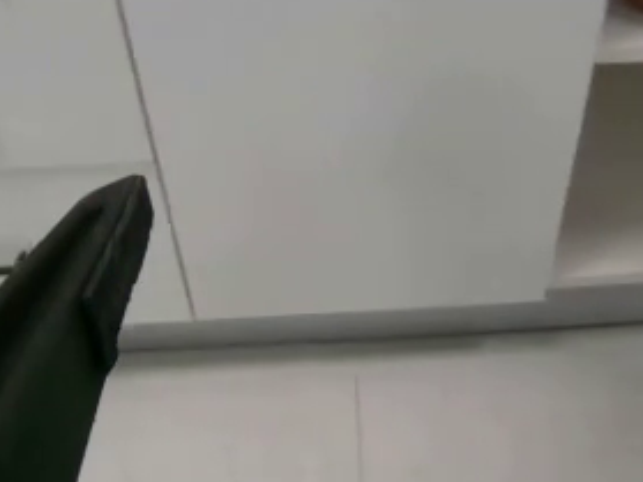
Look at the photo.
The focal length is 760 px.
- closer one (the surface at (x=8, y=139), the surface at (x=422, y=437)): The surface at (x=8, y=139)
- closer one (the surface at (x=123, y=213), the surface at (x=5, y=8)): The surface at (x=123, y=213)
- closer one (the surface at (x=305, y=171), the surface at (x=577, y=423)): The surface at (x=305, y=171)
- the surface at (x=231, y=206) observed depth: 719 mm
